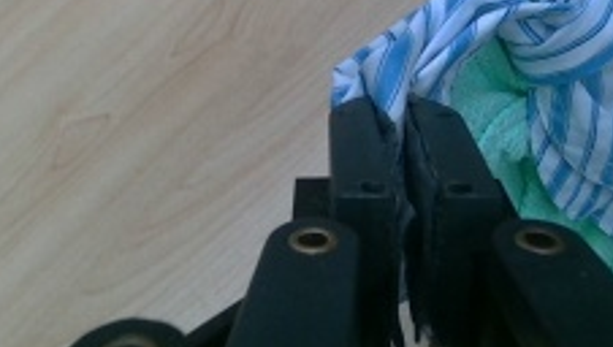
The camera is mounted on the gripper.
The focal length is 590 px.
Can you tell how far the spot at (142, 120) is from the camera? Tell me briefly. Looking through the camera, the spot at (142, 120) is about 9.9 in away.
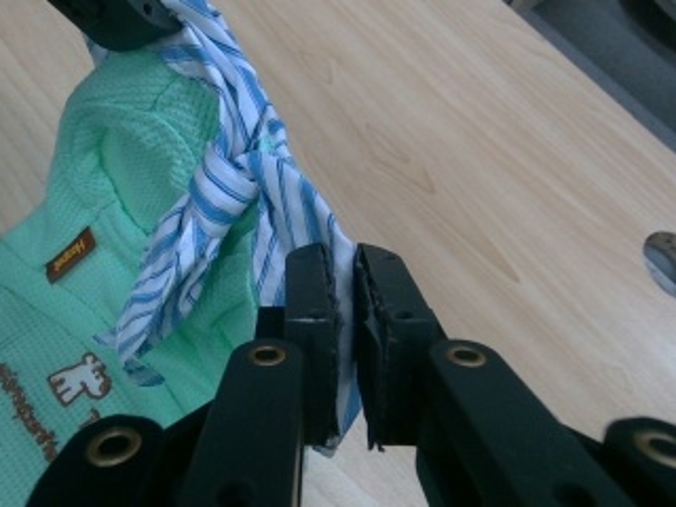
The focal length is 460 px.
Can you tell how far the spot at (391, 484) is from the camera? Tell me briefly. Looking through the camera, the spot at (391, 484) is about 8.4 in away.
